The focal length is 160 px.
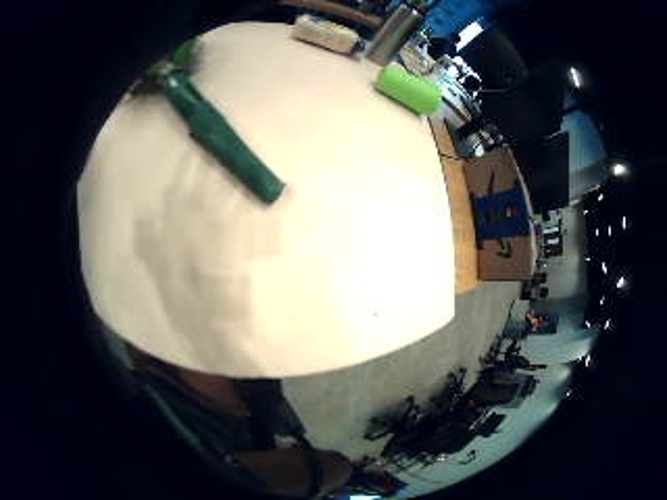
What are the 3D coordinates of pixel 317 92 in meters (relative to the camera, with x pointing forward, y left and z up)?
(0.193, 0.028, 0.201)

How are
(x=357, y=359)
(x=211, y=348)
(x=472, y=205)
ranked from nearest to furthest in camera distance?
(x=211, y=348) → (x=357, y=359) → (x=472, y=205)

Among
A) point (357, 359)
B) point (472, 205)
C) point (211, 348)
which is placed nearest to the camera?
point (211, 348)

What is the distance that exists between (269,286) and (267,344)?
65mm

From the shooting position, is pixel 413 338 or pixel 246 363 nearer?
pixel 246 363

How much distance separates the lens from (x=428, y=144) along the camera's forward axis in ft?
0.90

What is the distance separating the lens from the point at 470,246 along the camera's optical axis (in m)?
0.35

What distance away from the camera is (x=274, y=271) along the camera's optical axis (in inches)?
5.75

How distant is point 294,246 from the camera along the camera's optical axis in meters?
0.16

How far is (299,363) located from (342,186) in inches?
8.38

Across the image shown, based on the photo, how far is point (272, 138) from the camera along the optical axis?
160 mm

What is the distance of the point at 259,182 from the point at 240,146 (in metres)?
0.04

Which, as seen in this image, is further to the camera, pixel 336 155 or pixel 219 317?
pixel 336 155

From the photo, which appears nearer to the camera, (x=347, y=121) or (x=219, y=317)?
(x=219, y=317)

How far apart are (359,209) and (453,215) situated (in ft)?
0.93

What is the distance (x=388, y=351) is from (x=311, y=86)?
409 mm

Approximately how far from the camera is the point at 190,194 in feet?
0.39

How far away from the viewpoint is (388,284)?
7.67 inches

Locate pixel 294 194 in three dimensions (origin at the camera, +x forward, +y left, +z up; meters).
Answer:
(0.163, 0.044, 0.035)

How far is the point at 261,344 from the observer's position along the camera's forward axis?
13.1 cm

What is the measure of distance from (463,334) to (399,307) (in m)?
1.89

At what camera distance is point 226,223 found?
133 mm

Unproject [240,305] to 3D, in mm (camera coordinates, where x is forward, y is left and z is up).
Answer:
(130, 91, -74)
